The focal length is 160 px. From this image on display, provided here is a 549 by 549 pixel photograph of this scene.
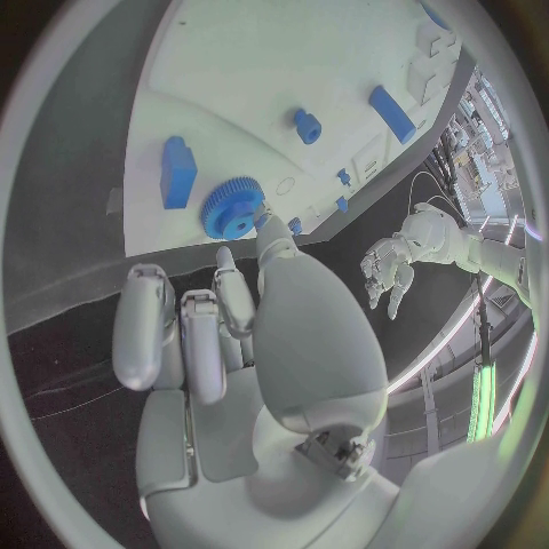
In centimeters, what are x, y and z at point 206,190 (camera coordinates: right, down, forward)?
(-4.9, -5.2, 10.8)

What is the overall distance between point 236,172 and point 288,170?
0.190 feet

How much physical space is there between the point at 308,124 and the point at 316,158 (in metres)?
0.06

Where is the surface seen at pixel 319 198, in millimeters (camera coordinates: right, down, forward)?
(84, -102, 241)

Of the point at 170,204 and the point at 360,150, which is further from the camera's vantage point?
the point at 360,150

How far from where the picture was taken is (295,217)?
25.6cm

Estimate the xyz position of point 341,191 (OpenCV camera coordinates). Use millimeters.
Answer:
(138, -127, 263)

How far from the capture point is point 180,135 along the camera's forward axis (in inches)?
2.41

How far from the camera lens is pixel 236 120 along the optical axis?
2.45 inches

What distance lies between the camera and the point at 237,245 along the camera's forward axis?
23.3 cm

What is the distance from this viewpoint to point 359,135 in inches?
5.21

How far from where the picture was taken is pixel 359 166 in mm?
187

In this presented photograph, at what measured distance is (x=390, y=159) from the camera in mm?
223

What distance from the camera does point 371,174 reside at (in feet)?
0.76

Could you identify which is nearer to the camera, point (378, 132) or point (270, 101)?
point (270, 101)

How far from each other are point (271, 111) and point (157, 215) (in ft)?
0.32

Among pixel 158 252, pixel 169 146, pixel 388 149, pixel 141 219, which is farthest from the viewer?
pixel 388 149

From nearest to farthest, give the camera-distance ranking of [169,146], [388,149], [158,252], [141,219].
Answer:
[169,146] < [141,219] < [158,252] < [388,149]

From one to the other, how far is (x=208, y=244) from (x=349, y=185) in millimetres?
201

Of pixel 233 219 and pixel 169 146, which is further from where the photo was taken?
pixel 233 219

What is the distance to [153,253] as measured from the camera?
0.13m

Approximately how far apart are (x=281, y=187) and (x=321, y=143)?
2.46 inches

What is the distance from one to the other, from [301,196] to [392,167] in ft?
1.02
